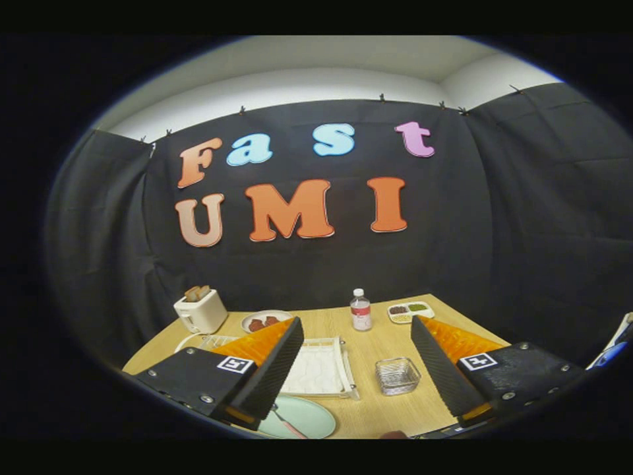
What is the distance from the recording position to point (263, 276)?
0.846 m

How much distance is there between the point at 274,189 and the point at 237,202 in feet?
0.549

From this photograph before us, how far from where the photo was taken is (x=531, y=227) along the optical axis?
544 mm

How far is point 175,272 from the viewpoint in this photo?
0.874 meters

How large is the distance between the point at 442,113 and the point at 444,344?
1123mm

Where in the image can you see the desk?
(377, 409)

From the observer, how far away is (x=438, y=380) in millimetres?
74

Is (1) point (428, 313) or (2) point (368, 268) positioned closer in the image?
(1) point (428, 313)

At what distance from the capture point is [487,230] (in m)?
0.757

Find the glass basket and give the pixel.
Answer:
(397,375)

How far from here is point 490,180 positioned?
28.72 inches

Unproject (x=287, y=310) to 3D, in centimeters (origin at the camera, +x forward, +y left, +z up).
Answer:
(85.4, 12.8, -34.6)

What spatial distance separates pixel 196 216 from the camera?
84.2 centimetres

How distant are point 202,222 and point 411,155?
3.061ft

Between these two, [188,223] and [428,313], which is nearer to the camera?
[428,313]

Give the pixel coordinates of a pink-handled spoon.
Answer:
[286,424]

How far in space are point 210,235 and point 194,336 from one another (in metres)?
0.472

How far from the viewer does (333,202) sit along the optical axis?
0.801 meters

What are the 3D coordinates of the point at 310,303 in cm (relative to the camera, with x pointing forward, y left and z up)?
(84.5, 2.9, -30.9)
